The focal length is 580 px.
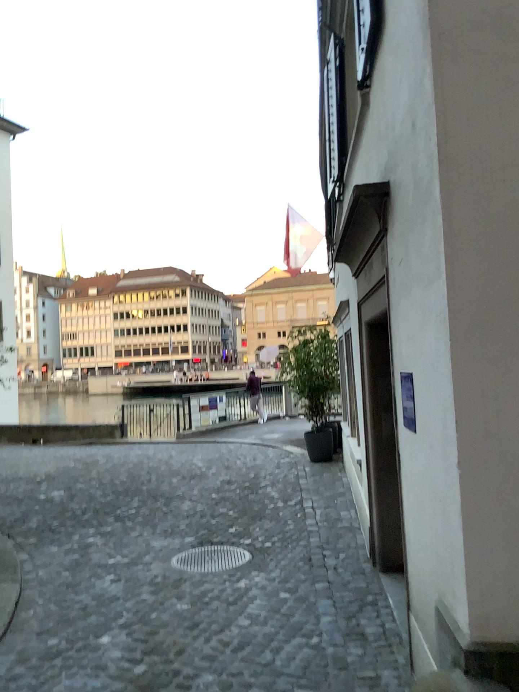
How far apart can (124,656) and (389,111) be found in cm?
335

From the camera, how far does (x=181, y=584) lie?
434 cm

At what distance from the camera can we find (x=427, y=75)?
205cm

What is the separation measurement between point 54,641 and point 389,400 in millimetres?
2763

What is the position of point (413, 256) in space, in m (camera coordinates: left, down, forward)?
(-0.65, -0.34, 2.42)

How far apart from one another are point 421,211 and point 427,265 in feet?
0.71

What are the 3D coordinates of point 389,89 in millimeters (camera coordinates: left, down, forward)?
(-645, -1227, 2832)

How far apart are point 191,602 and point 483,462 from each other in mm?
2830

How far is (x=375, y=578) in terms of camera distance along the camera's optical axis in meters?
4.44

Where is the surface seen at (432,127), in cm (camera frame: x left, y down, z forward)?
(-61, -74, 202)

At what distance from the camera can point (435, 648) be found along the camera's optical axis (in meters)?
2.22

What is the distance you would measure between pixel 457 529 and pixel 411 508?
0.40 m

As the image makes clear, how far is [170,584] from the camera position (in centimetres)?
434

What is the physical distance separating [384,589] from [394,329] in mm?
2269

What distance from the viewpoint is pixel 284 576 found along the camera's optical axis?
450 centimetres

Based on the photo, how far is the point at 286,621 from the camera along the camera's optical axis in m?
3.74

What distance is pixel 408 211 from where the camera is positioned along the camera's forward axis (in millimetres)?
2523

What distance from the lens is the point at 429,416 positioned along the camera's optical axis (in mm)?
2307
